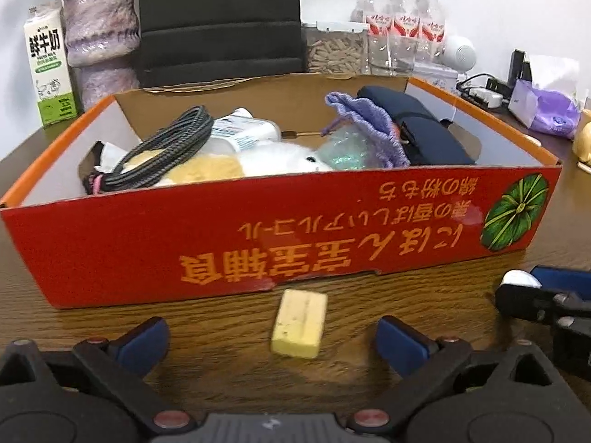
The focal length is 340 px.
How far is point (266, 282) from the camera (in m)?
0.173
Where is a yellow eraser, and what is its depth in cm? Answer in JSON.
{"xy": [300, 328], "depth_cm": 14.8}
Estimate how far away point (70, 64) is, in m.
0.443
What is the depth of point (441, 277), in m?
0.185
